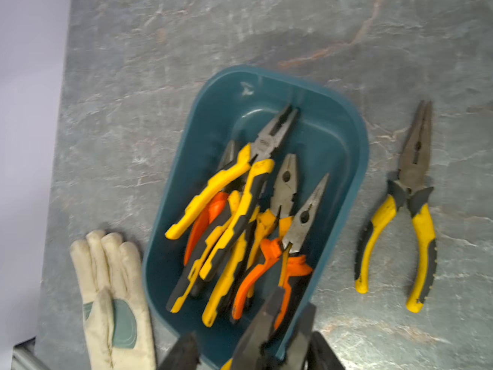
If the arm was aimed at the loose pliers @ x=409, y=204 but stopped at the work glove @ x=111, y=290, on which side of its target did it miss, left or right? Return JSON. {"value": "left"}
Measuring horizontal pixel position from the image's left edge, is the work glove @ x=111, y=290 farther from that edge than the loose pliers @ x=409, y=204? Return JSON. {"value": "no"}
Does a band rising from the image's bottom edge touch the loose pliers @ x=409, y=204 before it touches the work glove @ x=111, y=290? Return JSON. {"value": "no"}
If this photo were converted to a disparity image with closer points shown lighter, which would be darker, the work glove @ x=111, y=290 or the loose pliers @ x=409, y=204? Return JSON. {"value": "the work glove"}
